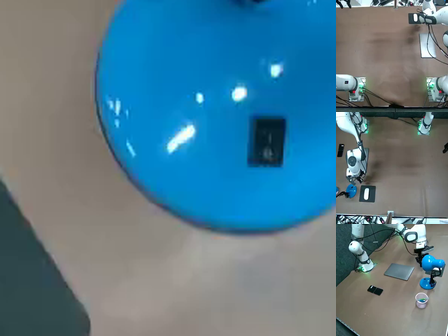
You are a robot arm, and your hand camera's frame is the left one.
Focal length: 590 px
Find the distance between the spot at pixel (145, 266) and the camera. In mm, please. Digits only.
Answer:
259
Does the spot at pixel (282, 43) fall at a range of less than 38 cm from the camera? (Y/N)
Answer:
Y.
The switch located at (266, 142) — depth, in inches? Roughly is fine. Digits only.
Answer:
10
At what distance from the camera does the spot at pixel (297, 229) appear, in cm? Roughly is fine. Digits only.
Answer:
27
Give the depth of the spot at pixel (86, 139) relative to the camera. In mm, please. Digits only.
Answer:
271
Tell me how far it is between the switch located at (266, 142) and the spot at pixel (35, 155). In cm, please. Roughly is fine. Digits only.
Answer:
10
